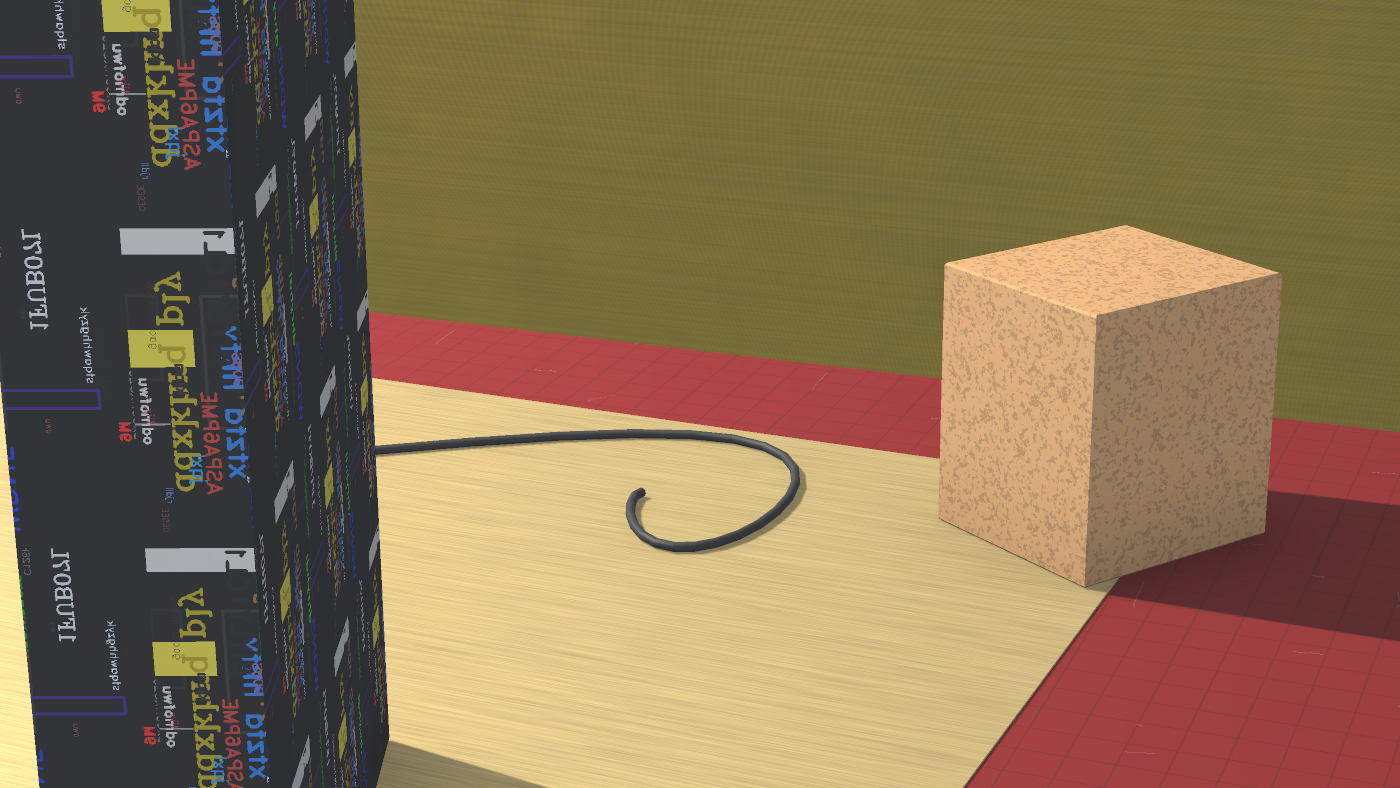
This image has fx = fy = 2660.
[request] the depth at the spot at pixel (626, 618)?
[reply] approx. 91 centimetres
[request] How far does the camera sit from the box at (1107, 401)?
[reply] approx. 91 centimetres
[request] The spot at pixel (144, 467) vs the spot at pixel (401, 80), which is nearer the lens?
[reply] the spot at pixel (144, 467)
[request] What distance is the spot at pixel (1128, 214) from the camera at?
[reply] approx. 133 centimetres
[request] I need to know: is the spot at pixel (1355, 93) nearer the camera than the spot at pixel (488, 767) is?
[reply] no
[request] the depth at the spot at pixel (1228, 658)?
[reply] approx. 88 centimetres
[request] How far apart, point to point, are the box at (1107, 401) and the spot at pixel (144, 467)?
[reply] approx. 42 centimetres
